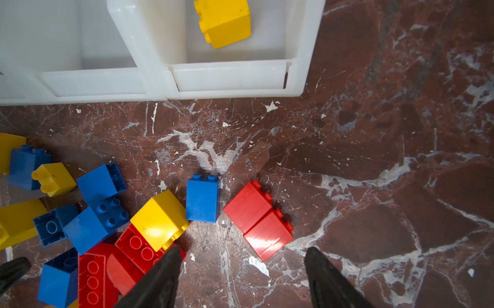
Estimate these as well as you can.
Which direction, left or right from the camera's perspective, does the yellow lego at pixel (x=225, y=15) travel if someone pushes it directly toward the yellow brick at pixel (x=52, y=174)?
Left.
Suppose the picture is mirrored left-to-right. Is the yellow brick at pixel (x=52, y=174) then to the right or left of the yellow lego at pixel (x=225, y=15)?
Right.
